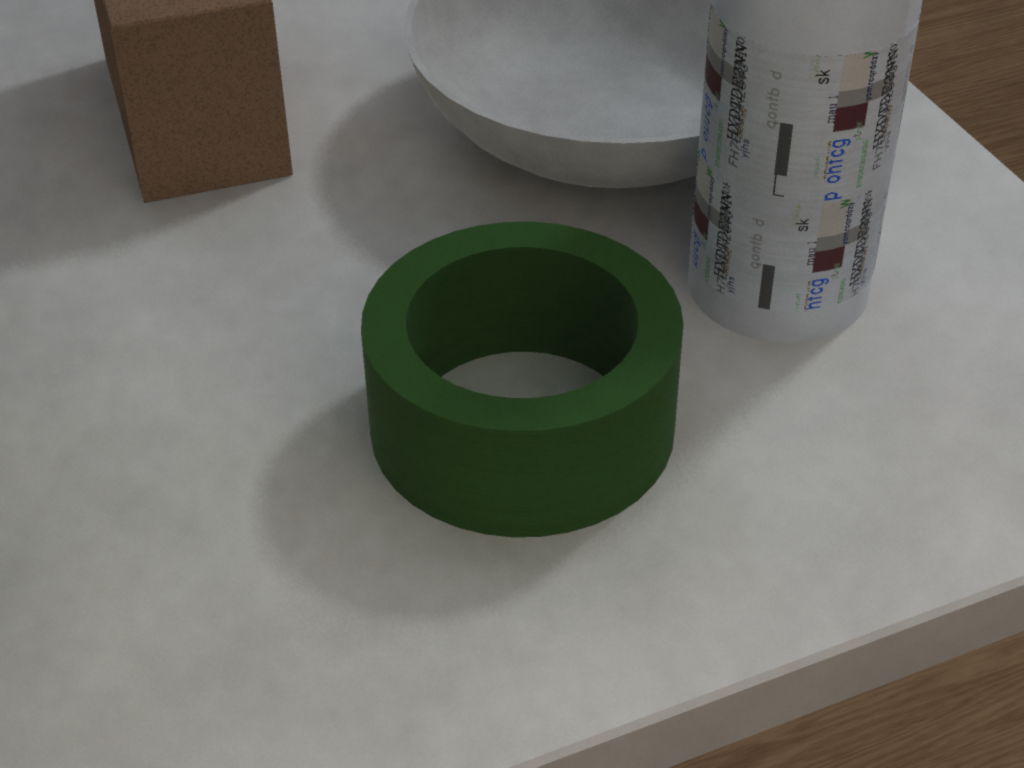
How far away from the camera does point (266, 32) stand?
0.636 m

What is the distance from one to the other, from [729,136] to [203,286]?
20.9 cm

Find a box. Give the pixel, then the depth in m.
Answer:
(197, 92), 0.644 m

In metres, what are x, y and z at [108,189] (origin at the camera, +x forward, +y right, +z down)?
(0.678, -0.165, -0.079)

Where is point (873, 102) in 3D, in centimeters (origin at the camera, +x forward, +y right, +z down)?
(54.0, 11.8, -9.2)

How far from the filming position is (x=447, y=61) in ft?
2.302

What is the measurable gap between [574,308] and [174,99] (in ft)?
0.606

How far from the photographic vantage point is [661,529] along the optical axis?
538 millimetres

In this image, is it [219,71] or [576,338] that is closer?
[576,338]

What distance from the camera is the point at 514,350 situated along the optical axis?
60.1 cm

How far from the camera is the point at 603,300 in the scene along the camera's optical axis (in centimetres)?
56.9

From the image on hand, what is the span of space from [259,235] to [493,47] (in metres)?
0.146

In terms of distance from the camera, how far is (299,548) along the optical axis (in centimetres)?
53.3

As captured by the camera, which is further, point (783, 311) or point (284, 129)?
point (284, 129)

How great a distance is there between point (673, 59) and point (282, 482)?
29.1cm

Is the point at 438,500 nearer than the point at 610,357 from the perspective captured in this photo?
Yes

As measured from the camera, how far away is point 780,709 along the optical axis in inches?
20.04

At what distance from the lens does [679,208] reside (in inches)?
26.19
